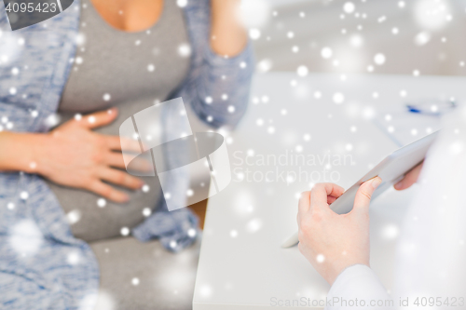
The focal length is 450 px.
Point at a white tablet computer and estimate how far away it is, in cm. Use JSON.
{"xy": [384, 172], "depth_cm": 52.5}
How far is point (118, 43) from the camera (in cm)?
67.6
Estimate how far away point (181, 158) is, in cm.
77.2
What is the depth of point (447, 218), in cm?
44.6
